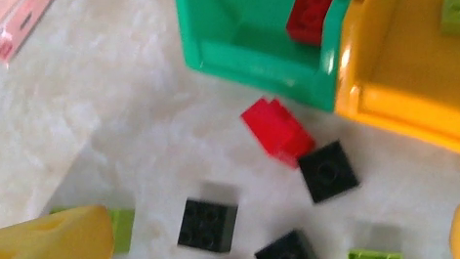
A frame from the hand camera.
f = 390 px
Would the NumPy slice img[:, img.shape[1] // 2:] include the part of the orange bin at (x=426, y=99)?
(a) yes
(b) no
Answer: (a)
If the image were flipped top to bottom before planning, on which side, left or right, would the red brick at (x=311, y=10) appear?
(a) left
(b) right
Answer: (b)
